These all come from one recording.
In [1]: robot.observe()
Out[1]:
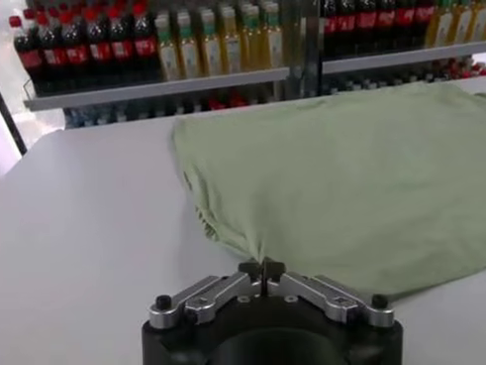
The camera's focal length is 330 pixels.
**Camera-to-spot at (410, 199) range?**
360 mm

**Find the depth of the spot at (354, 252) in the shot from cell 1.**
299 mm

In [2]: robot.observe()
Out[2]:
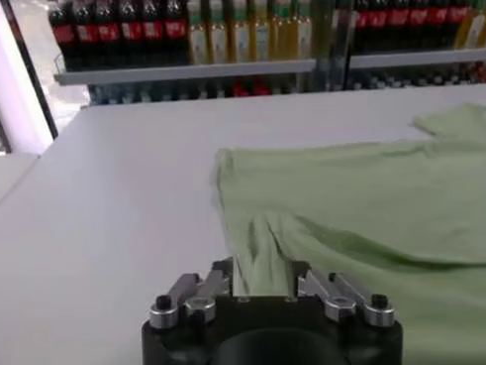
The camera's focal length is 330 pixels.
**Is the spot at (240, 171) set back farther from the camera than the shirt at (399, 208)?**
yes

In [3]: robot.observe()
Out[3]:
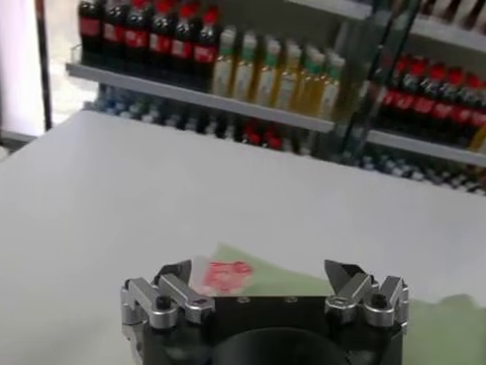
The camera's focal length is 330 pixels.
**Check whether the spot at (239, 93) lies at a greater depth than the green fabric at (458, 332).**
yes

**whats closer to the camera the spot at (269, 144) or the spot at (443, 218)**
the spot at (443, 218)

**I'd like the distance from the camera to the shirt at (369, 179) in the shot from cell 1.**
397 mm

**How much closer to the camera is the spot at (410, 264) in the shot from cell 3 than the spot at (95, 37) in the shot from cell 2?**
650 mm

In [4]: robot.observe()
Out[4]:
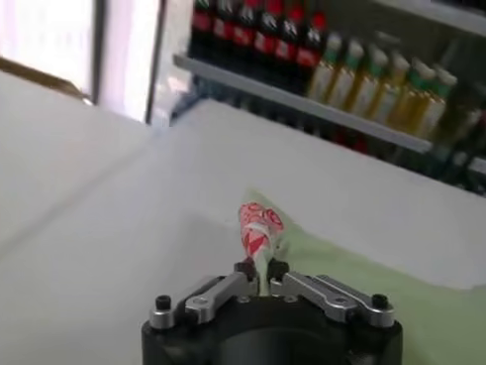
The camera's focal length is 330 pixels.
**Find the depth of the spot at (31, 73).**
1850 mm

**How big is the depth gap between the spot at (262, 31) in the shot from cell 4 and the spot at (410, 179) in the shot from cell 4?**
481 mm

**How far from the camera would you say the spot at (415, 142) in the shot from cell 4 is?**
1037 mm

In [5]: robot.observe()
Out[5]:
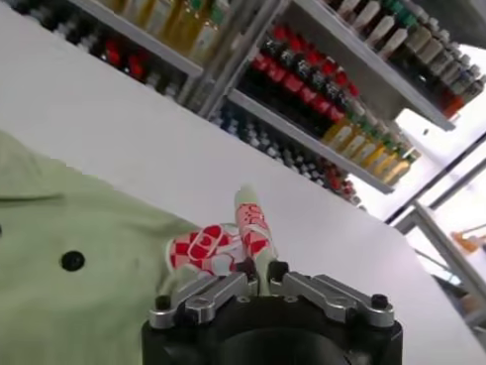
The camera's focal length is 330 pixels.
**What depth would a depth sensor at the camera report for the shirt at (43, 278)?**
214 mm

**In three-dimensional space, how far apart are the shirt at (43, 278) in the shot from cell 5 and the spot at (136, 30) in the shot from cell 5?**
894 mm

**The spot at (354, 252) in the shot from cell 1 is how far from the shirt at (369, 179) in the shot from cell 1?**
130 mm

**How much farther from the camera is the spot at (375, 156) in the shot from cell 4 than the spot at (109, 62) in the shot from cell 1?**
205 mm

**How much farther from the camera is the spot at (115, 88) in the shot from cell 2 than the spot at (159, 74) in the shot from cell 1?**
195 mm

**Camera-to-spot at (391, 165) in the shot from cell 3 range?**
1250 mm

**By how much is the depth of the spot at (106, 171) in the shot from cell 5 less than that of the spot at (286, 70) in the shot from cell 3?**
732 mm

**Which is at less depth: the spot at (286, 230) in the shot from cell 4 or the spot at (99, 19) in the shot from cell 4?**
the spot at (286, 230) in the shot from cell 4

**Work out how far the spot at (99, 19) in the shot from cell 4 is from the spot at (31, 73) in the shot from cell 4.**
544 mm

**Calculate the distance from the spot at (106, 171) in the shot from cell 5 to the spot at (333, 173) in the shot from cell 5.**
1297 mm

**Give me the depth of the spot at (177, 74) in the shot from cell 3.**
1071 mm

